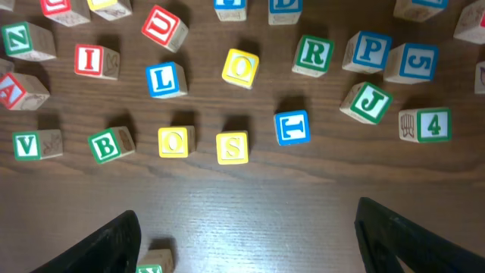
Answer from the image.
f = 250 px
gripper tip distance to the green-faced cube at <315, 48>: 0.19 metres
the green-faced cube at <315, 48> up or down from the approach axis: up
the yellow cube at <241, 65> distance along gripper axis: 0.17 metres
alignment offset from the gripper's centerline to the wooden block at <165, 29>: left: 0.07 metres and up: 0.07 metres
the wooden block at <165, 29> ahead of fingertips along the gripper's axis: 0.19 metres
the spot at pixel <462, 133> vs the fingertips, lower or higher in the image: higher
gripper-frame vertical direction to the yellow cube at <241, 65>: up
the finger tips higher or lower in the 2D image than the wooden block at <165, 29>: lower
